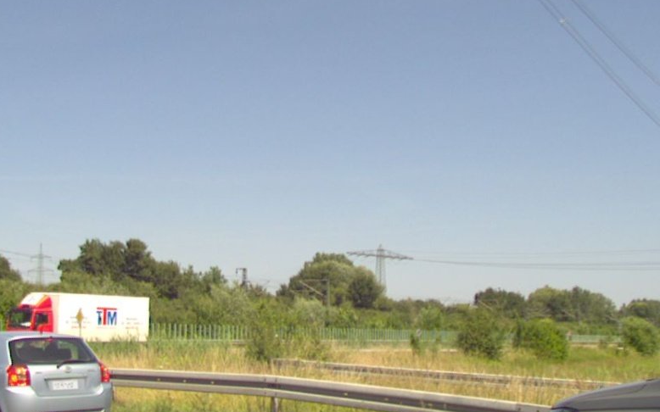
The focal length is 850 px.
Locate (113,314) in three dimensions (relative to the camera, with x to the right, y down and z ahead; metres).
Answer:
(-12.75, 6.14, 48.31)

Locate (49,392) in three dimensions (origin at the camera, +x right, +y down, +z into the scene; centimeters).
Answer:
(-362, 233, 1042)

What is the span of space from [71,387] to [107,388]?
0.51 meters

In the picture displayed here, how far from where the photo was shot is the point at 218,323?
74.6m

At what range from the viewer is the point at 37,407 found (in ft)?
33.4

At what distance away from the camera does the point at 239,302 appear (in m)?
79.0

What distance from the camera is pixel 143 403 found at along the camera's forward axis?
1531 cm

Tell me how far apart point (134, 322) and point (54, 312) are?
6122 mm

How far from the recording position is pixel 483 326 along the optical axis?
53.9 m

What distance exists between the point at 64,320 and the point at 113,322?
376 cm

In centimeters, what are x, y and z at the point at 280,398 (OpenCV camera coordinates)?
(-71, 266, 1187)

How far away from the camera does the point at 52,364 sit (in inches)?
423

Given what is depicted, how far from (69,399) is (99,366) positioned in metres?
0.80

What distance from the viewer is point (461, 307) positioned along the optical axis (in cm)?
5547

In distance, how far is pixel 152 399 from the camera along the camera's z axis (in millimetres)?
16334

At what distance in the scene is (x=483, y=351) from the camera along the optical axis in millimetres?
53635

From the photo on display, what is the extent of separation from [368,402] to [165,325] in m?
60.4

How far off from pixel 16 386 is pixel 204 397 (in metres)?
3.50
